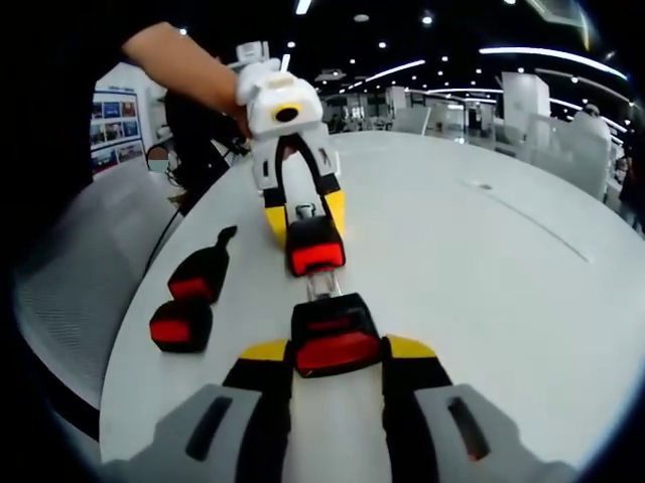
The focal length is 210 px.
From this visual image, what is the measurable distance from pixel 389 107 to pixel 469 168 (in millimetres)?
6246

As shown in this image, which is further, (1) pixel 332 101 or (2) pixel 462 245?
(1) pixel 332 101

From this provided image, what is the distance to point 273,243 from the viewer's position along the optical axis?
0.263 meters

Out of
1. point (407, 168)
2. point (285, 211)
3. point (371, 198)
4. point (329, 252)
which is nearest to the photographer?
point (329, 252)

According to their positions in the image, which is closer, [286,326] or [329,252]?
[286,326]

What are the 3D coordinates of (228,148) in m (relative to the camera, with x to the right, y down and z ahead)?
(-0.633, -0.618, 1.113)

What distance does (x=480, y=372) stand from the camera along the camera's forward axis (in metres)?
0.096

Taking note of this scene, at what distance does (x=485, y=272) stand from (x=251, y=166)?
904 mm

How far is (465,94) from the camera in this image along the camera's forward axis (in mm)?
3923

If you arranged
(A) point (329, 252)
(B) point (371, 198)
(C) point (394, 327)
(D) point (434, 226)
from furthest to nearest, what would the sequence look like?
(B) point (371, 198), (D) point (434, 226), (A) point (329, 252), (C) point (394, 327)

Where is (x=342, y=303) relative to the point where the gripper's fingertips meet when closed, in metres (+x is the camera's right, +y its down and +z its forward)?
(0.003, -0.027, 0.003)

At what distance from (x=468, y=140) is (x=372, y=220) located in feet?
19.143

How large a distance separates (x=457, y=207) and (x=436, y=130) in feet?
20.054

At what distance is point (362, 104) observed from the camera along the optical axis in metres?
5.240

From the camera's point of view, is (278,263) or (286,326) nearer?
(286,326)

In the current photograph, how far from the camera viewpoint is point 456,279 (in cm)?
17.1

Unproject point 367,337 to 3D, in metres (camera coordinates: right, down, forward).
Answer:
(0.020, 0.047, 0.105)

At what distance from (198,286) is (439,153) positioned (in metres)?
0.808

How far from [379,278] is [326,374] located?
106mm

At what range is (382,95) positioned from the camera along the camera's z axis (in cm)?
502.1

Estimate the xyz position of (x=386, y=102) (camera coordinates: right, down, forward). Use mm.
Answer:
(1665, -4327, 5099)

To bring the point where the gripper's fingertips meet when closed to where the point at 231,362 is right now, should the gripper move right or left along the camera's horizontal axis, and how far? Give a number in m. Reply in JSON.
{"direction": "left", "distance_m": 0.077}

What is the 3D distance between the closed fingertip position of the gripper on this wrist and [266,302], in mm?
82

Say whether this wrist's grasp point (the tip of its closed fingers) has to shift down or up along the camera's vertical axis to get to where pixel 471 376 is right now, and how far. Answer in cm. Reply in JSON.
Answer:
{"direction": "down", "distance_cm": 2.1}

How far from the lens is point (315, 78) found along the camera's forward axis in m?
4.839

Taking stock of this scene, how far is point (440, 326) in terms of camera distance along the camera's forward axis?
135 millimetres

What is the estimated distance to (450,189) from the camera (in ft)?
1.150
